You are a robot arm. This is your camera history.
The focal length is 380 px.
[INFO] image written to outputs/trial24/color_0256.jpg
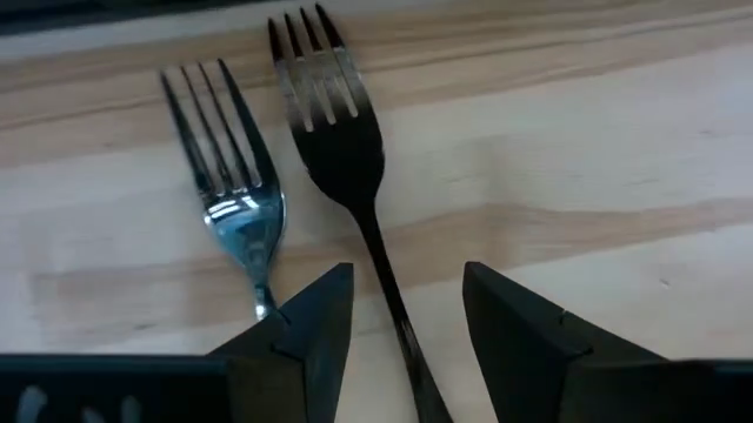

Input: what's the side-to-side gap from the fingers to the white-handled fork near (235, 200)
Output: The lateral shift required before the jaws line up with the white-handled fork near (235, 200) is 53 millimeters left.
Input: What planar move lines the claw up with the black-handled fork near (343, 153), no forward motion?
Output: To aim the arm at the black-handled fork near (343, 153), jog it 20 millimeters left and 35 millimeters up.
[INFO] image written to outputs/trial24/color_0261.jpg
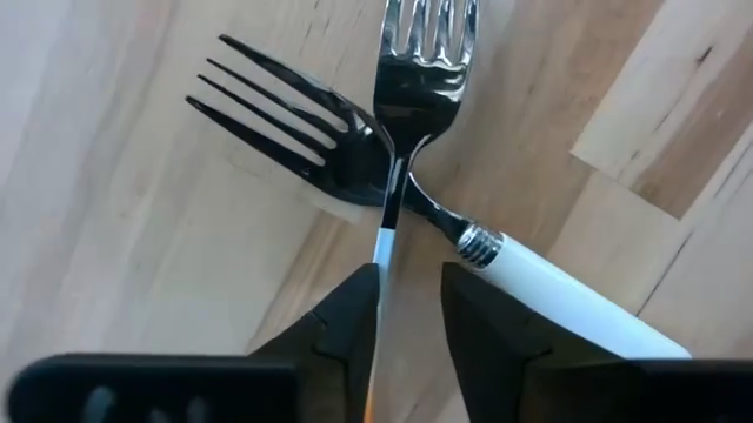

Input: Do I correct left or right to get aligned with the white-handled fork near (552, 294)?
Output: The white-handled fork near (552, 294) lies to the gripper's right.
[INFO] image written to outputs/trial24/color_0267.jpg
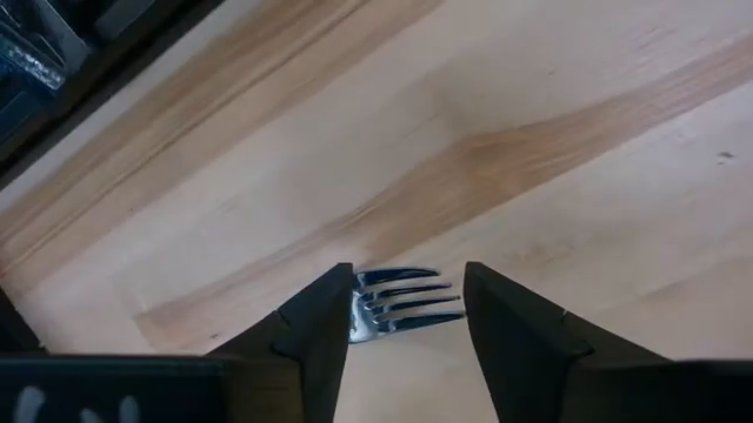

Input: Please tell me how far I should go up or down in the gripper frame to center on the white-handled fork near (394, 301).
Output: The end-effector-frame vertical offset from the gripper line to the white-handled fork near (394, 301) comes out to 13 millimeters down.
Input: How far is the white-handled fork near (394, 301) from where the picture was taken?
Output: Along the camera's viewing axis, the white-handled fork near (394, 301) is 124 millimeters out.
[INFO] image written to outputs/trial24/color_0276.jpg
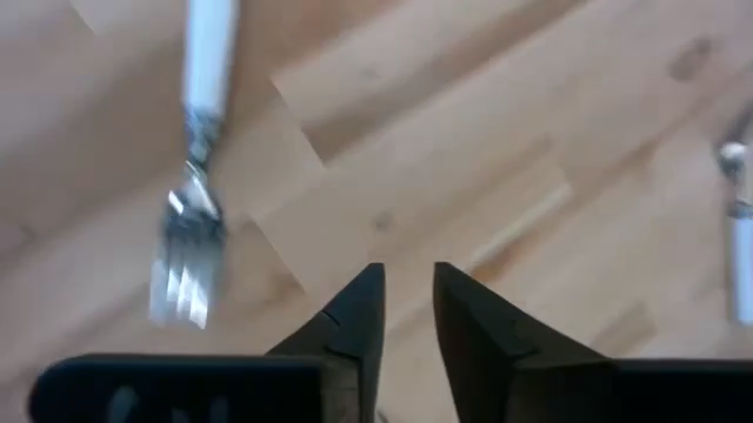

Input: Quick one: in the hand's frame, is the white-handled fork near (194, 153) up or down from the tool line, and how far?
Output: Viewed through the wrist-mounted camera, the white-handled fork near (194, 153) is displaced vertically from the gripper's boresight by 25 millimeters up.
